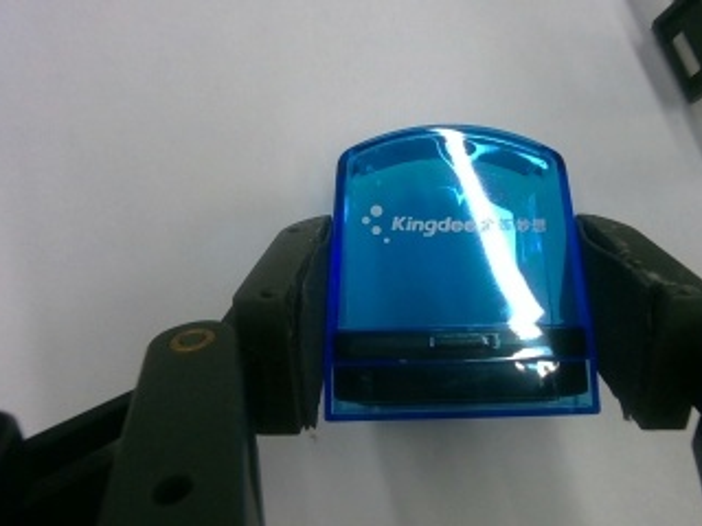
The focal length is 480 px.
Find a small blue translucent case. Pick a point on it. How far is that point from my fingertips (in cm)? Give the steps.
Where the fingertips would meet: at (455, 299), depth ≈ 11.2 cm
Small blue translucent case: at (459, 340), depth ≈ 8.5 cm
Forward = object depth - fingertip depth = 8.5 - 11.2 = -2.7 cm
Right of the fingertips ≈ -0.1 cm
Down from the fingertips ≈ 0.5 cm
Distance = sqrt(forward^2 + right^2 + down^2) = sqrt((-2.7)^2 + (-0.1)^2 + 0.5^2) = 2.7 cm
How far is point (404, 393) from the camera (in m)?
0.084
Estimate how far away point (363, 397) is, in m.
0.084
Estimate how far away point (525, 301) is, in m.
0.087
